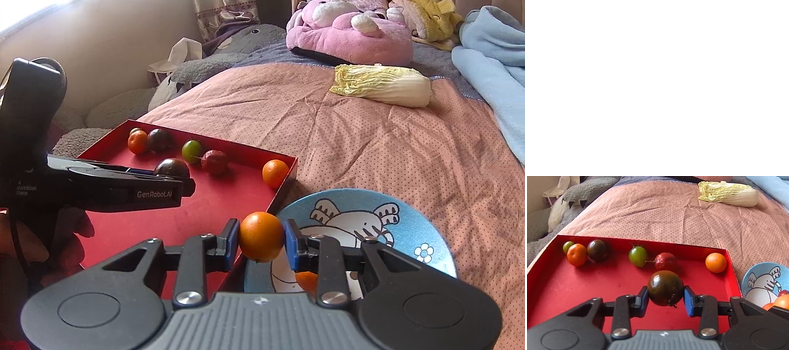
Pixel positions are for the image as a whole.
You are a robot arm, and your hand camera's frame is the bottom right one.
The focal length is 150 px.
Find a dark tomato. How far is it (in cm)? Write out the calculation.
Location: (665, 288)
Edges: (647, 288), (683, 288)
Apparent size = 683 - 647 = 36 px
Actual size ≈ 3.5 cm
Depth = focal length * actual size / apparent size = 150 * 3.5 / 36 = 14.6 cm
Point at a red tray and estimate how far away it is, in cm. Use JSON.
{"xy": [538, 274], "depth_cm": 19.3}
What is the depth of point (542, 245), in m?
0.559
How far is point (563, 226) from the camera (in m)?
0.643
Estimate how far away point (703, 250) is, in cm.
25.5
